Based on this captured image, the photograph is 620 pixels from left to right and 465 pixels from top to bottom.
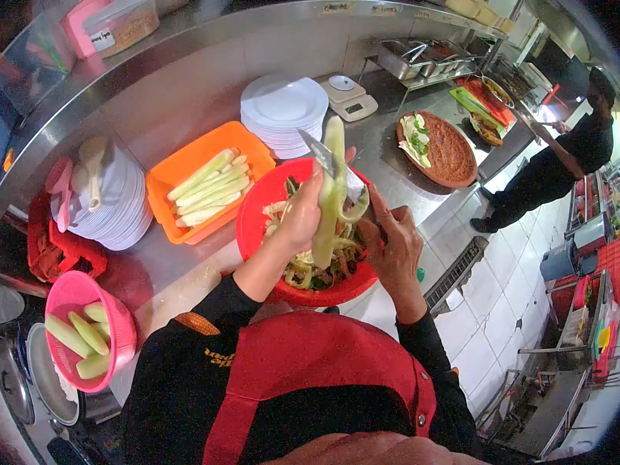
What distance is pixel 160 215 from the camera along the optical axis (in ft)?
1.57

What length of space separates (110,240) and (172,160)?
0.27 m

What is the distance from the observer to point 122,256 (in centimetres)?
51.3

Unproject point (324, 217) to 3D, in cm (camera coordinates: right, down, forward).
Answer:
(1.8, -1.8, 29.5)

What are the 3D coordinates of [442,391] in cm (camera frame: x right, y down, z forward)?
(21.2, 24.7, 26.9)

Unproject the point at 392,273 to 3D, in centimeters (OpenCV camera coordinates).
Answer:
(10.8, 5.3, 29.6)

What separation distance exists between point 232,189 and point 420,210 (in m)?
0.53

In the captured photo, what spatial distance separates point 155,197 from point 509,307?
2.42m

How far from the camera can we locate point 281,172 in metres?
0.49

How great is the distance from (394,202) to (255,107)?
0.46 metres

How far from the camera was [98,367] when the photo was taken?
305mm

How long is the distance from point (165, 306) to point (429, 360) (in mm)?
572

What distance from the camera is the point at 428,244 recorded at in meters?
1.56

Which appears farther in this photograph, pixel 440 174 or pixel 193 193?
pixel 440 174

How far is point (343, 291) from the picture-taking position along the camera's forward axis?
19.23 inches

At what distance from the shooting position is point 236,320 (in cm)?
32.3

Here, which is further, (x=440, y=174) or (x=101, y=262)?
(x=440, y=174)

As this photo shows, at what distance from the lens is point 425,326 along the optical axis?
0.33 meters

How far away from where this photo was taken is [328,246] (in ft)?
1.03

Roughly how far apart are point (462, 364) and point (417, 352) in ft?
4.88
